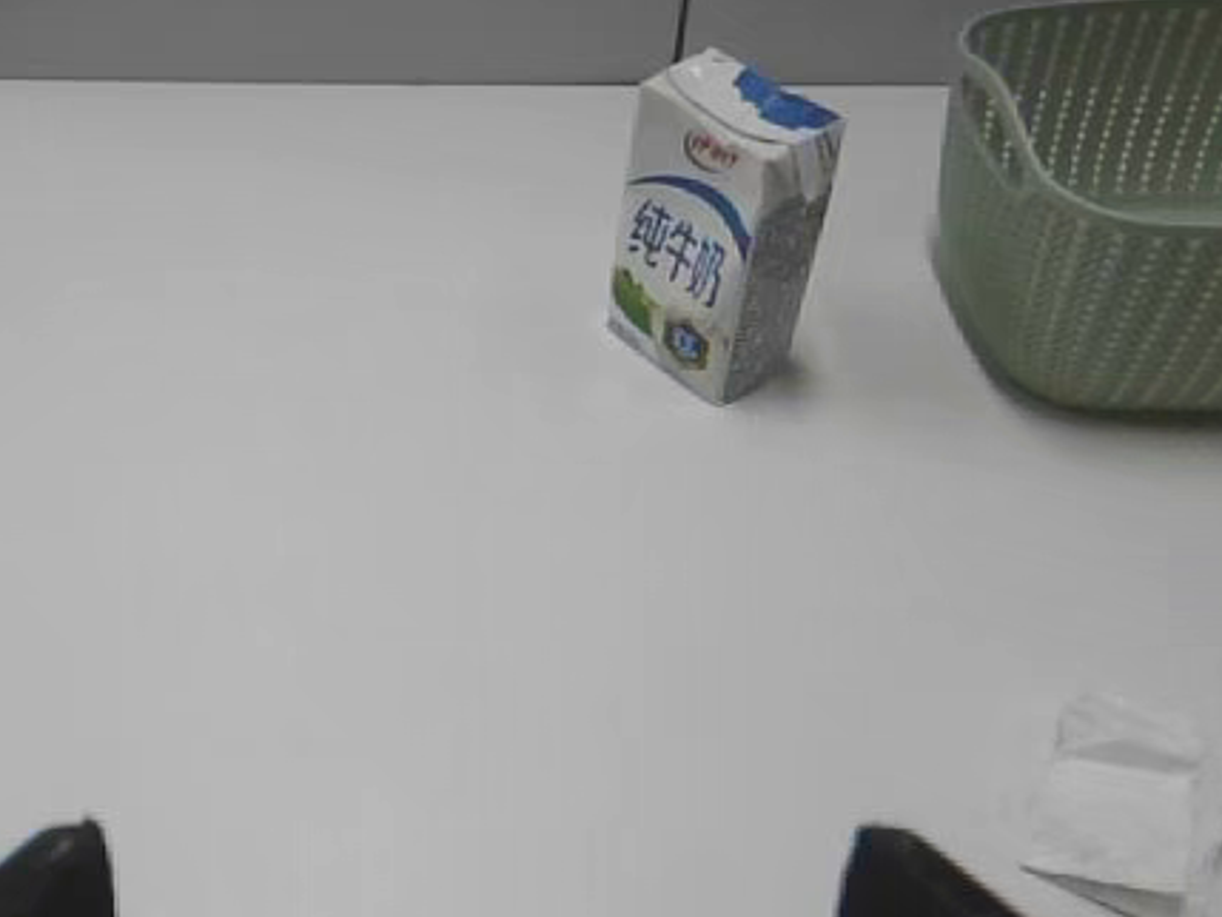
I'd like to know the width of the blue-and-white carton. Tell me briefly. Approximately 2.8 in.
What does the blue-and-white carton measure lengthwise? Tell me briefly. Estimated 4.4 in.
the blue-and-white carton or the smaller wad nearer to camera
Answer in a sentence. The smaller wad is closest.
